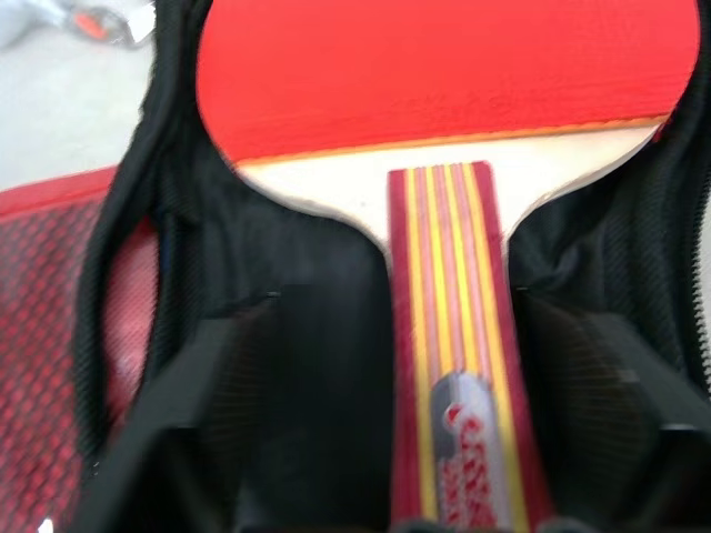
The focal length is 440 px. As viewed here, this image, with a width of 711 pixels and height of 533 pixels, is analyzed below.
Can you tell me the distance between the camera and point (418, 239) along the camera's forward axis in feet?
0.33

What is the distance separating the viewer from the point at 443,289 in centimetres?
9.2

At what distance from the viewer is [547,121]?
0.11 metres

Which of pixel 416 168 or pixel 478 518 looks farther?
pixel 416 168

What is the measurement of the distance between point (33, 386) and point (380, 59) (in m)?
0.13

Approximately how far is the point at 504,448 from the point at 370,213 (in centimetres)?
6.0

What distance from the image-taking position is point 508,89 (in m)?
0.12

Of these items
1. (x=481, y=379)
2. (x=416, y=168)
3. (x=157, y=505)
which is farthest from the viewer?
(x=416, y=168)

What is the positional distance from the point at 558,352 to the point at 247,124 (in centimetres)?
10.2

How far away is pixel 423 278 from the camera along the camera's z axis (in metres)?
0.09

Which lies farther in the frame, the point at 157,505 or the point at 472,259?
the point at 472,259

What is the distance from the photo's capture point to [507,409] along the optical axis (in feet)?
0.26

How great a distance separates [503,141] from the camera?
0.11 metres

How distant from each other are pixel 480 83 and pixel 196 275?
9.5 cm

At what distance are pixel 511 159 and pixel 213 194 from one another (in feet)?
0.29

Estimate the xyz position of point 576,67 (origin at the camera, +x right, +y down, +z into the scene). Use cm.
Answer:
(6.1, -5.4, 11.8)

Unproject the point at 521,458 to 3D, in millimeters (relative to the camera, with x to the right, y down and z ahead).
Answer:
(30, 33, 75)

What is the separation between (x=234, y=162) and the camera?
12.0cm

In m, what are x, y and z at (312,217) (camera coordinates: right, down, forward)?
(-0.012, -0.015, 0.131)

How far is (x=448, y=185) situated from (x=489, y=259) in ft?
0.07

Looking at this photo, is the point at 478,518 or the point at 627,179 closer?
the point at 478,518

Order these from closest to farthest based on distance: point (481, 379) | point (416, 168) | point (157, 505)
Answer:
point (157, 505) → point (481, 379) → point (416, 168)

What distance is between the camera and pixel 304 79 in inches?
5.08
